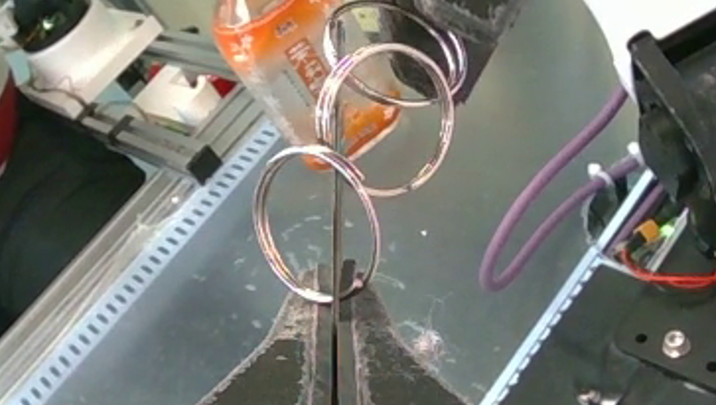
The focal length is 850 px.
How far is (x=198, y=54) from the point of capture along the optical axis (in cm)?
92.7

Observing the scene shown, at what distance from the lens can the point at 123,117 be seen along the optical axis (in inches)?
34.74

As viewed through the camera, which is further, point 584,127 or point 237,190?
point 237,190

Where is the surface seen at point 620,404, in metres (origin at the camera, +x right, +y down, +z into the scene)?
(0.135, 0.104, 0.442)

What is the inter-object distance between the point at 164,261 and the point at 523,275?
333 millimetres

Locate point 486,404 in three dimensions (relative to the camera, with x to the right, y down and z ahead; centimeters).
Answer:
(7.2, 11.2, 48.0)

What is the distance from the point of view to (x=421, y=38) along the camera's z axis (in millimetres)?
147

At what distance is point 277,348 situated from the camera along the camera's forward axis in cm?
10.3

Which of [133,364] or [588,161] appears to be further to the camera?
[133,364]

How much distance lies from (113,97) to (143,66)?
0.06m

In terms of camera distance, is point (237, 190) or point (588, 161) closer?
point (588, 161)

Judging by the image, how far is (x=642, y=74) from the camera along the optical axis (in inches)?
15.11

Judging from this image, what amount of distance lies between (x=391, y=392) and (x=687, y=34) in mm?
336

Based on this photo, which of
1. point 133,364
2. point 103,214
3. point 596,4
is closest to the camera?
point 596,4

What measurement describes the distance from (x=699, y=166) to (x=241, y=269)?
0.38 metres

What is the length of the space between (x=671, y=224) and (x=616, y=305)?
6.4 cm

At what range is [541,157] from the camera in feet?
1.92

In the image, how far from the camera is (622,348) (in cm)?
45.8

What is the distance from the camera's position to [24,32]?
96.3 centimetres

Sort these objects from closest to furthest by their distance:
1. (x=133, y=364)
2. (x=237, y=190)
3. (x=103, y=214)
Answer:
(x=133, y=364) < (x=237, y=190) < (x=103, y=214)

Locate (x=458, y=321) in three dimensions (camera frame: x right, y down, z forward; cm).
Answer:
(6.2, 7.2, 52.7)

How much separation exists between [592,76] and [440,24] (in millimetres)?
513

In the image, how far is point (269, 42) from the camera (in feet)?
1.96
